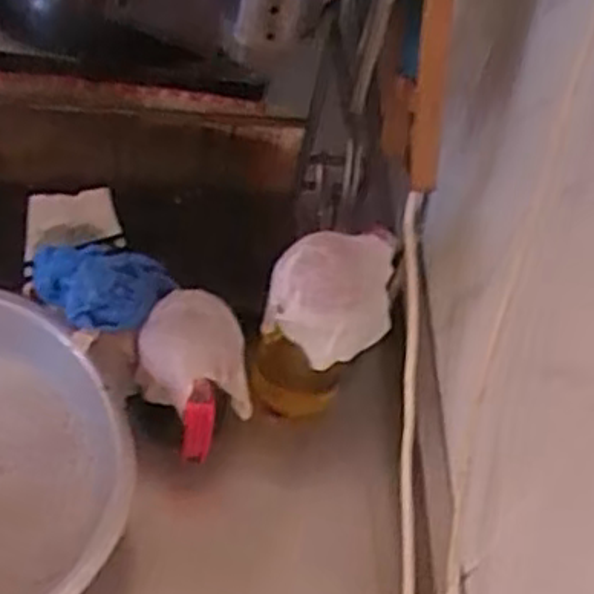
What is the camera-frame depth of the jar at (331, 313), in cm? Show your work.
Edges: (350, 233), (297, 419)
Actual size across the view ≈ 17.1 cm
Size in pixels = √((350 − 297)² + (419 − 233)²) = 193 px
Focal length ≈ 850 px
Distance from the camera = focal length × actual size / size in pixels = 850 × 17.1 / 193 = 75.3 cm
